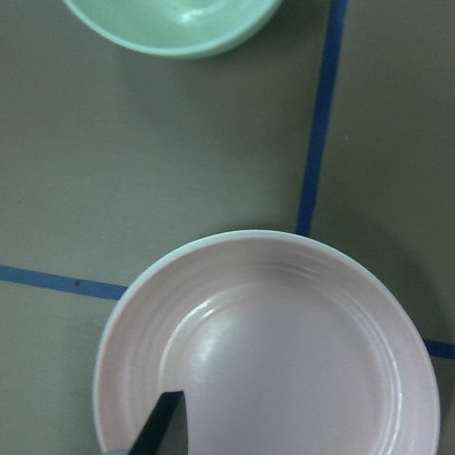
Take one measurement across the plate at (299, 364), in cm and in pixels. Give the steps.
Real size ≈ 19.1 cm
Edges: (99, 349), (425, 349)
Size in pixels = 425 − 99 = 326 px
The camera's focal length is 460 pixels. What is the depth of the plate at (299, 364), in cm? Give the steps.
Depth = focal length × real size / size in pixels = 460 × 19.1 / 326 = 27.0 cm
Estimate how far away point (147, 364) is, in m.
0.289
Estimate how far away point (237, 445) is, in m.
0.294
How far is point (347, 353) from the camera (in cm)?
28.1
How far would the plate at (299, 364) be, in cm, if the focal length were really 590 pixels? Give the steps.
Depth = focal length × real size / size in pixels = 590 × 19.1 / 326 = 34.6 cm
